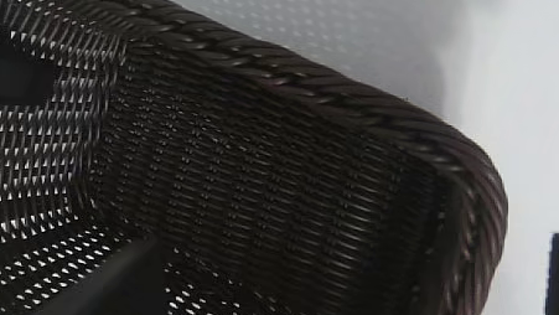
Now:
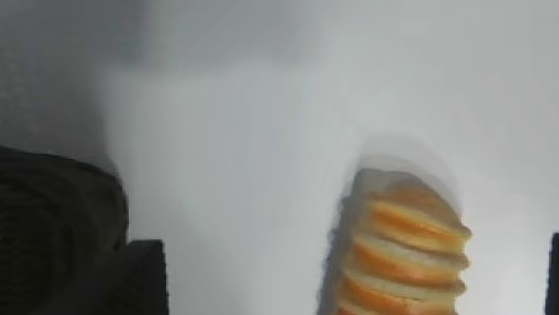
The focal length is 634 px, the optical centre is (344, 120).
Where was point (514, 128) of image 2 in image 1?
out of view
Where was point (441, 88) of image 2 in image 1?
out of view
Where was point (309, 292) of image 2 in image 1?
out of view
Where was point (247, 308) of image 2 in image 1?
out of view
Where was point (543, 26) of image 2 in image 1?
out of view
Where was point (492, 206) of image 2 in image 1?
out of view
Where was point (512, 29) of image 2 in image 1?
out of view
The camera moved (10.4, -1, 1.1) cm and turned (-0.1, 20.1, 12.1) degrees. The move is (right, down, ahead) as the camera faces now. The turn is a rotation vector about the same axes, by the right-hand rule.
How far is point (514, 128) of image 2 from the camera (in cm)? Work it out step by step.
Match in image 1: out of view, so can't triangulate
Estimated depth: about 32.9 cm
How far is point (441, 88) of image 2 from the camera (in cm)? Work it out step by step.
Match in image 1: out of view, so can't triangulate
Estimated depth: about 32.7 cm
